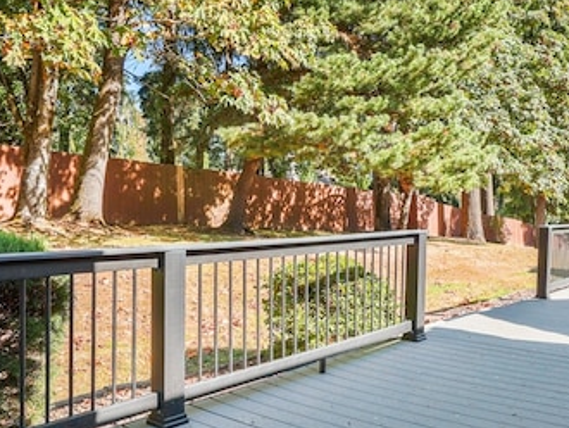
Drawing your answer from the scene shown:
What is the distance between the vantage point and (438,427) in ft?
10.2

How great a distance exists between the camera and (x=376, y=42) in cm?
1127

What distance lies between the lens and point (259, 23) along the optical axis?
29.5 feet

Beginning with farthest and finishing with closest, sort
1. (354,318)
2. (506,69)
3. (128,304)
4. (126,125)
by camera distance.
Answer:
1. (126,125)
2. (506,69)
3. (128,304)
4. (354,318)

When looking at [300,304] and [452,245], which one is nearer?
[300,304]

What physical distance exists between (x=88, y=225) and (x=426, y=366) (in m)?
7.61

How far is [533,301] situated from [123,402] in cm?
550

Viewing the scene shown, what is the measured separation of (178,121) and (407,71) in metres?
9.12

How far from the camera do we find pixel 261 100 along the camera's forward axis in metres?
9.58

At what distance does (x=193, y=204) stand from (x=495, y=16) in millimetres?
8025

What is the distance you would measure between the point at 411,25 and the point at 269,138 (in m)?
3.16

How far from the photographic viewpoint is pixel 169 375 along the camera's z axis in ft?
10.1

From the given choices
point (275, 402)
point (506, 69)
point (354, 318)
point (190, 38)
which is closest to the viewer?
point (275, 402)

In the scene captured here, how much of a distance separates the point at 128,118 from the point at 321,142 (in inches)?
309

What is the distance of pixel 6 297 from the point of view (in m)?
3.10

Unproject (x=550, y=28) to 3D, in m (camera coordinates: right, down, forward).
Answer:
(7.09, -4.93, 16.24)

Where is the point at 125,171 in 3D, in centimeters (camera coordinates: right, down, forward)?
(-349, -93, 1377)

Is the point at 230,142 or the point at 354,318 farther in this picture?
the point at 230,142

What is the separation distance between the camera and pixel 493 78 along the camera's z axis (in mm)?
12964

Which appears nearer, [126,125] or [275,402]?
[275,402]

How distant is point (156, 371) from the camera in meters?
3.06

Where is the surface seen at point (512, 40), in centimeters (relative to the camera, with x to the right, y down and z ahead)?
(494, -374, 1322)

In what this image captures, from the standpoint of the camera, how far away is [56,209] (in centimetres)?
1297
